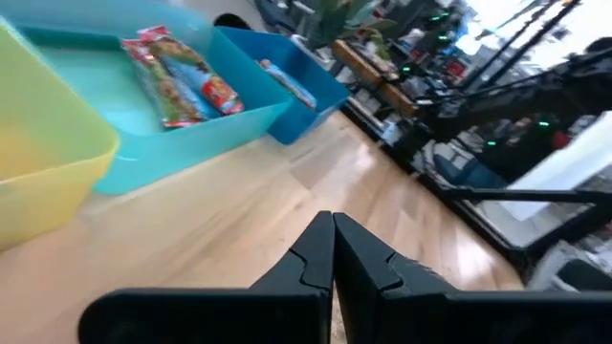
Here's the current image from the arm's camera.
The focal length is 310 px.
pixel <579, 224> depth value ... 63.8 cm
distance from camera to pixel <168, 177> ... 27.1 cm
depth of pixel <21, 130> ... 20.0 cm
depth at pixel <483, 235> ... 71.7 cm
